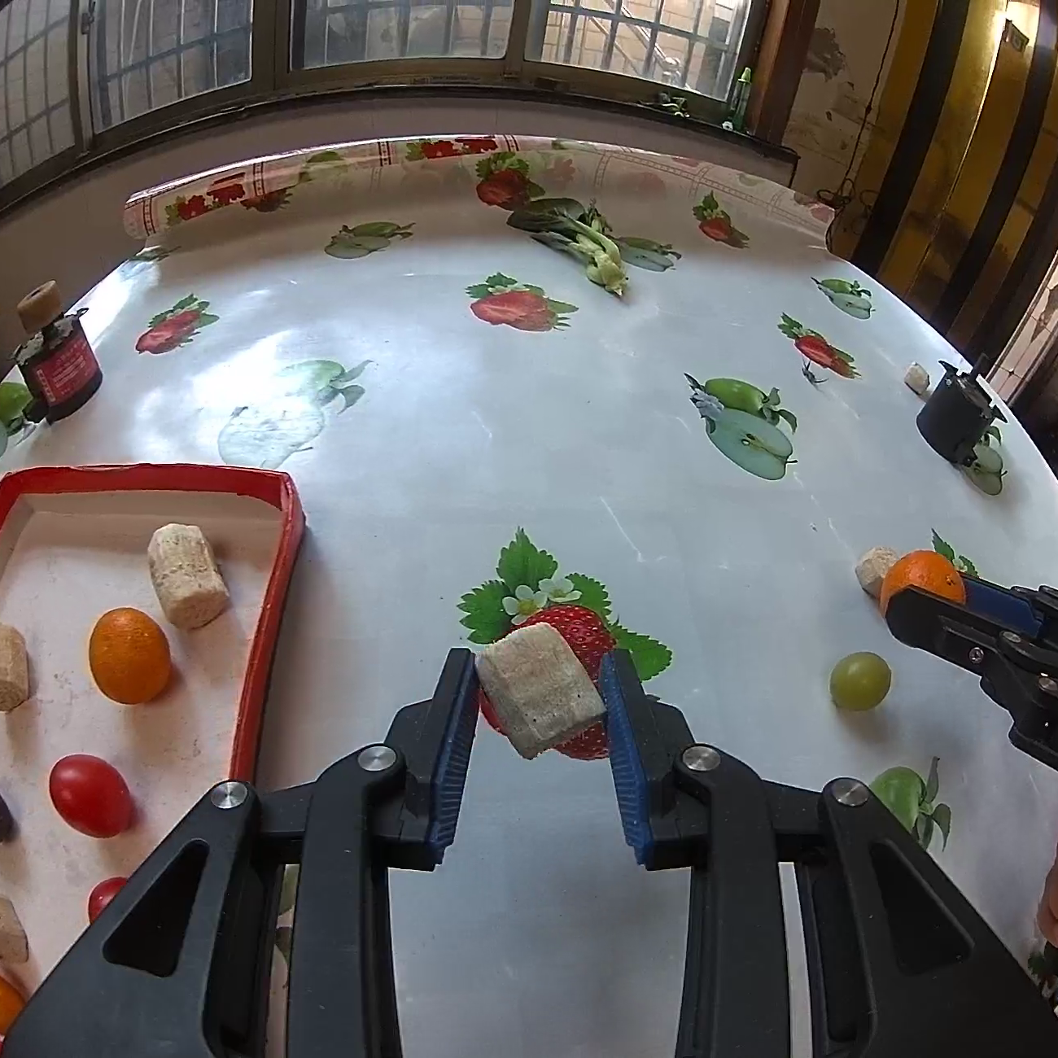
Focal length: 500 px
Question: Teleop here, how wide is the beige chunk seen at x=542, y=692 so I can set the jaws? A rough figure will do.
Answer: 1 in

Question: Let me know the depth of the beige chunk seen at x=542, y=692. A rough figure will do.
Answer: 4 in

